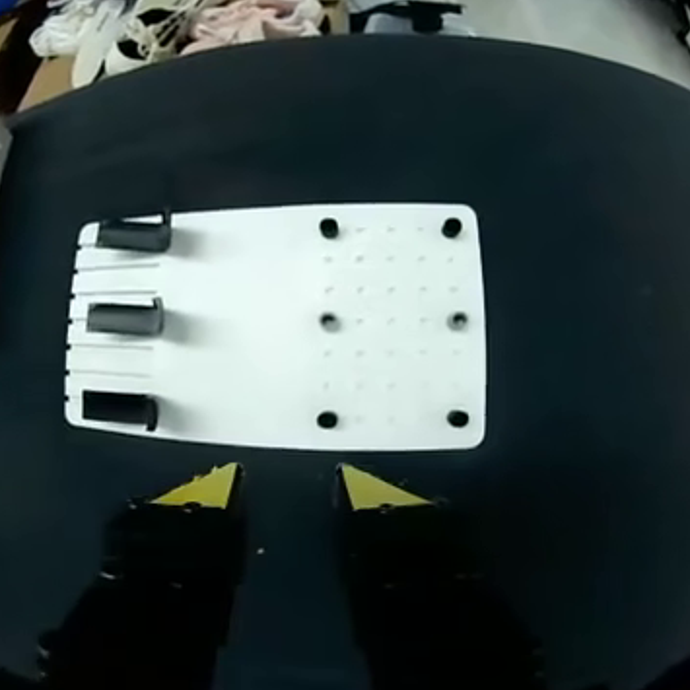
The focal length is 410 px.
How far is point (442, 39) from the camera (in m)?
0.29
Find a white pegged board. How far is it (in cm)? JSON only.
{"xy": [399, 329], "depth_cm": 24.8}
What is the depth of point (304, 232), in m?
0.27
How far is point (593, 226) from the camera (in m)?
0.24
